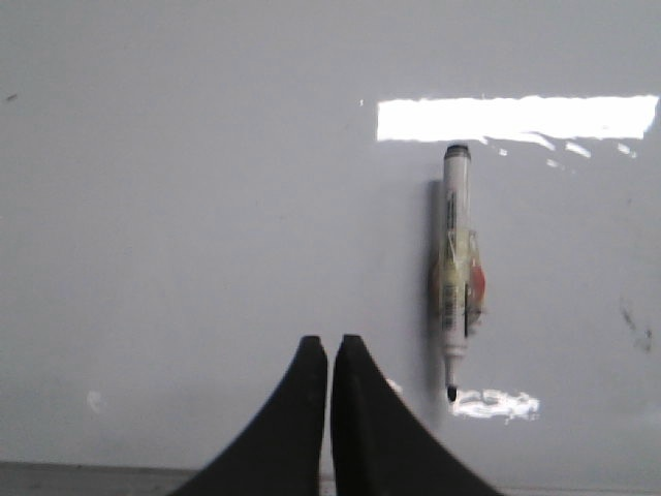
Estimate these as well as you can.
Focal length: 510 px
<question>In image terms, is the marker left of the end effector? (yes/no)</question>
<answer>No.</answer>
<question>What is the distance between the camera and the marker in m?</question>
<answer>Approx. 0.275 m.</answer>
